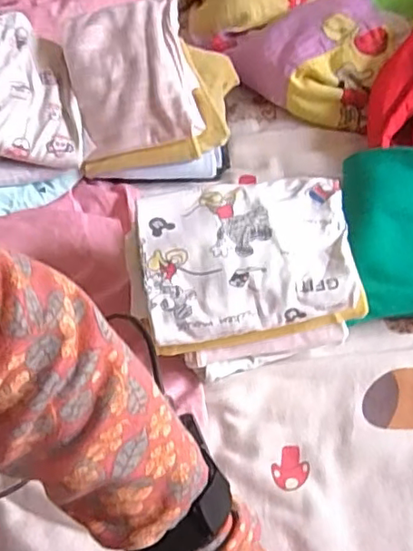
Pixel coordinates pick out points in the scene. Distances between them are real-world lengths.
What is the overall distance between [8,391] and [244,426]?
1.052ft

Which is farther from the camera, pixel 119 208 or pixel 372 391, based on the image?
pixel 119 208

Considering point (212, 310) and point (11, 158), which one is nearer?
point (212, 310)

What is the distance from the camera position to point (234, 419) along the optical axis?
0.53m

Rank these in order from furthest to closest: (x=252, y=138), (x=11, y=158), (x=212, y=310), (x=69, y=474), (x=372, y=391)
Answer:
1. (x=252, y=138)
2. (x=11, y=158)
3. (x=372, y=391)
4. (x=212, y=310)
5. (x=69, y=474)

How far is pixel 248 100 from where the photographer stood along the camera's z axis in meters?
0.80

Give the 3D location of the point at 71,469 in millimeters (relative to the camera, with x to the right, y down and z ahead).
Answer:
(-62, 89, 258)

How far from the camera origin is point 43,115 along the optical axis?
0.66 m

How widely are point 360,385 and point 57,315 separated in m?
0.38

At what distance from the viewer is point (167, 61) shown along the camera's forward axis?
0.65 metres

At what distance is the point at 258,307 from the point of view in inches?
18.97

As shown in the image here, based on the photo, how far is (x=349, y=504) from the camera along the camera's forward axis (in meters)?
0.48

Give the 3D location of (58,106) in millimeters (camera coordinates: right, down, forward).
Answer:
(-159, -180, 672)

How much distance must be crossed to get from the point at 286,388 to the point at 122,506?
0.30 metres

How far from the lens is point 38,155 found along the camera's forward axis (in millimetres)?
646

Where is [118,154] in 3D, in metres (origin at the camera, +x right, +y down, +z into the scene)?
(-0.095, -0.128, 0.660)

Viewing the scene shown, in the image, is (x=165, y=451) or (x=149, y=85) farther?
(x=149, y=85)

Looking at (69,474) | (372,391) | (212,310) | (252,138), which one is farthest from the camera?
(252,138)

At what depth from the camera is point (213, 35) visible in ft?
2.76

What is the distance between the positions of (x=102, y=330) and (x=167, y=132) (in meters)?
0.41

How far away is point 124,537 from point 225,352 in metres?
0.27

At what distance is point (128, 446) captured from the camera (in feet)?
0.88
